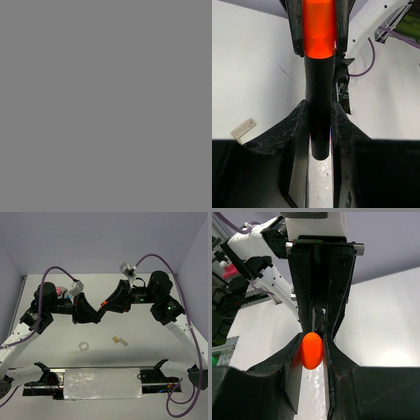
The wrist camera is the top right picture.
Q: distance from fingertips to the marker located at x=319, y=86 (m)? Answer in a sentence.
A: From the fingertips, the distance to the marker located at x=319, y=86 comes to 0.036 m.
